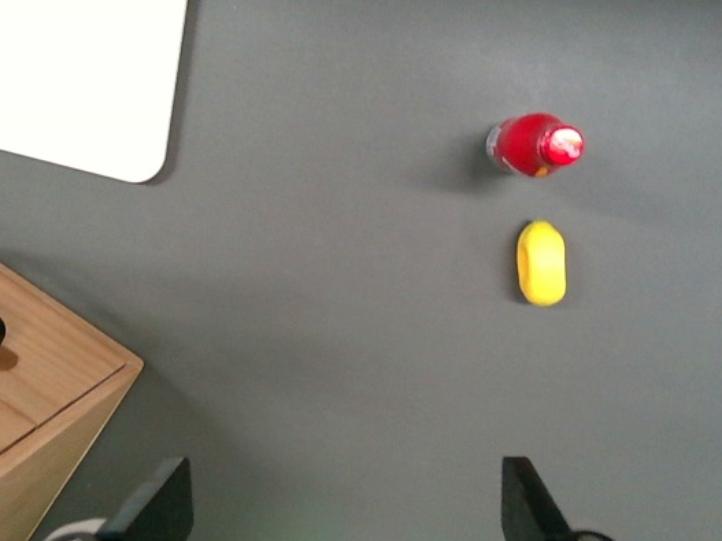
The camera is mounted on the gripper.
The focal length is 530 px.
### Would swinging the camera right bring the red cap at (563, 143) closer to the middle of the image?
yes

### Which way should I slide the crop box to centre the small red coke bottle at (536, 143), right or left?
right

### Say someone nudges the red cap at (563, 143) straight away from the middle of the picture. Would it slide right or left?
right

